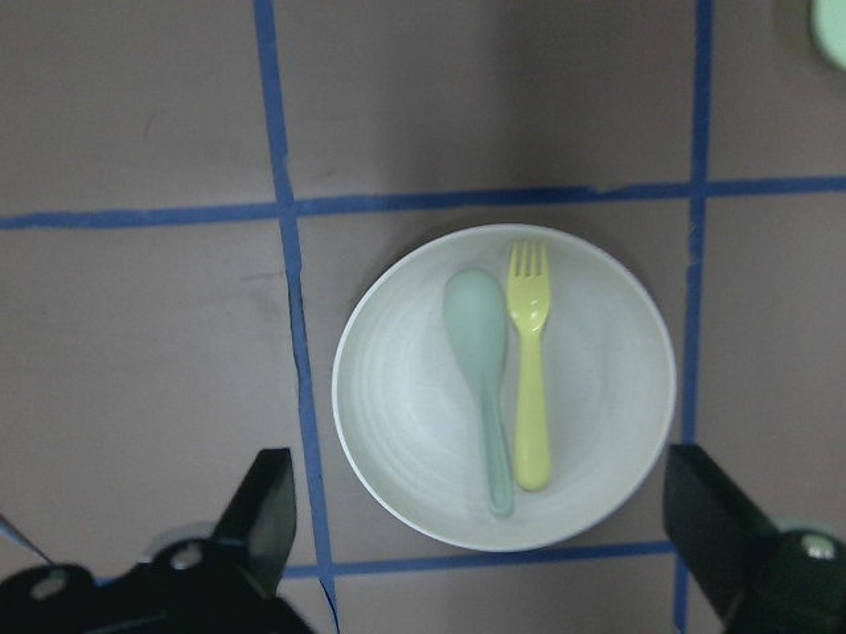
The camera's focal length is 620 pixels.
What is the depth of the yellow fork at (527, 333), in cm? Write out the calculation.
Actual size ≈ 16.0 cm
Opposite edges: (527, 240), (529, 489)
Apparent size = √((529 - 527)² + (489 - 240)²) = 249 px
Distance = focal length × actual size / apparent size = 620 × 16.0 / 249 = 39.8 cm
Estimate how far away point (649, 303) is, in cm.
37.1
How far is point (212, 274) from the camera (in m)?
0.365
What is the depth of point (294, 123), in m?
0.347
